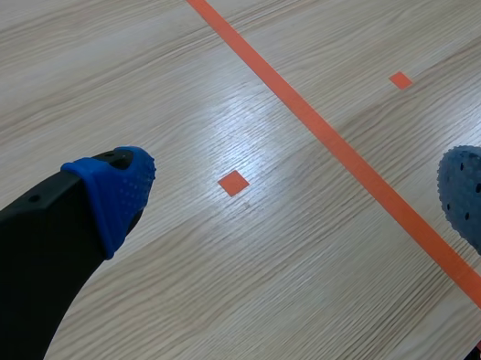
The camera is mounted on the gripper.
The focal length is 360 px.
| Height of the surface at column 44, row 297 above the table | 207 mm. |
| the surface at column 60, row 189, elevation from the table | 215 mm. |
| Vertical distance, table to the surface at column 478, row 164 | 211 mm. |
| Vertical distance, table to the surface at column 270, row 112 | 0 mm. |
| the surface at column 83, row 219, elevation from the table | 206 mm. |
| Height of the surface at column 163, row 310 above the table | 0 mm. |
